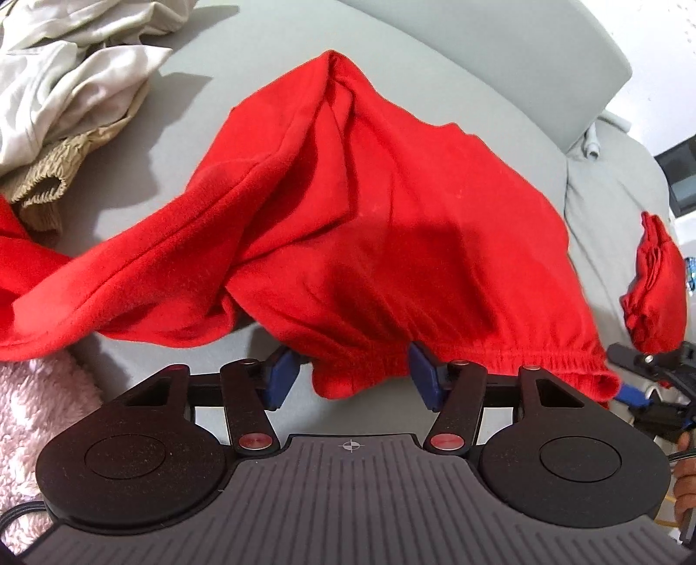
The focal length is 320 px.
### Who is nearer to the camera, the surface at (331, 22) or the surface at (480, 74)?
the surface at (331, 22)

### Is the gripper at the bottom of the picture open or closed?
It is open.

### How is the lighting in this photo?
The scene is brightly lit, with soft shadows beside some of the fabric.

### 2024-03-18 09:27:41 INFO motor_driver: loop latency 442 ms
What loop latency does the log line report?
The log line reports a loop latency of 442 ms.

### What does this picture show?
A gripper is reaching toward a red garment spread on a grey sofa, with other clothes and fabric lying around it.

